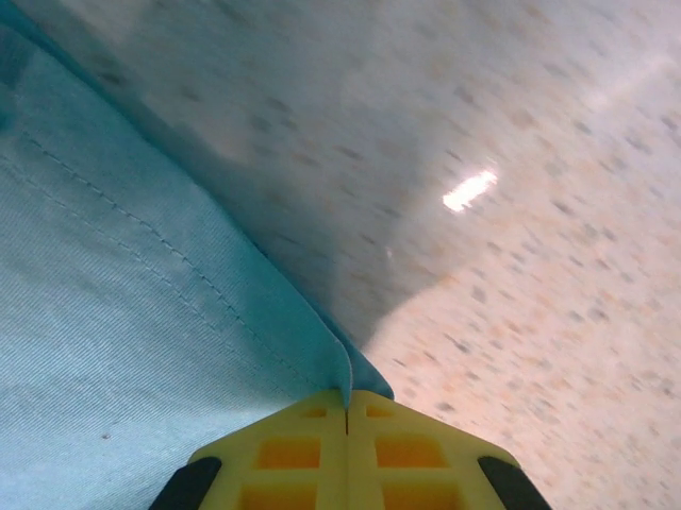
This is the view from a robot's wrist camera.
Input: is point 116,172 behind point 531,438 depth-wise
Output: no
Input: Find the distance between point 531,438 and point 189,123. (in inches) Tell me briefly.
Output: Estimated: 5.3 inches.
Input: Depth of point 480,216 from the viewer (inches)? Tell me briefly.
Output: It's about 3.6 inches away.
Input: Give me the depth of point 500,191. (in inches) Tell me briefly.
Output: 3.5 inches or so.
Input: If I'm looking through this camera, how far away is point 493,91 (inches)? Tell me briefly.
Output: 3.1 inches.
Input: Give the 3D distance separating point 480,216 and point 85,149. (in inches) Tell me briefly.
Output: Around 3.2 inches.
